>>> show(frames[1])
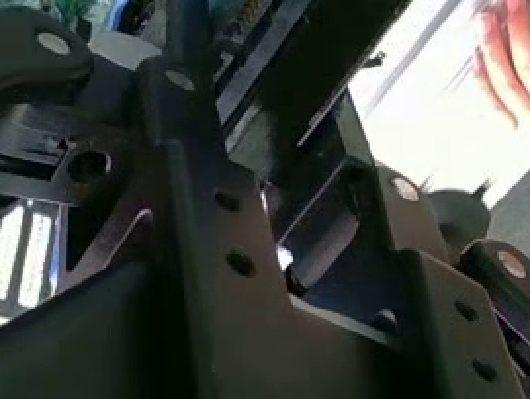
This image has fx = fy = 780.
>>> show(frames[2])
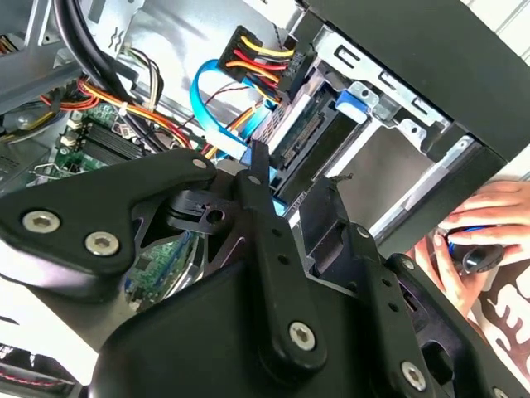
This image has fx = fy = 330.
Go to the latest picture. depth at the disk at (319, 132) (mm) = 183
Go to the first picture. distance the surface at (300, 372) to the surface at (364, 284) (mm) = 38
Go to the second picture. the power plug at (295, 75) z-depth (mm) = 136
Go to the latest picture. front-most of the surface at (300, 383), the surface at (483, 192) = surface at (300, 383)
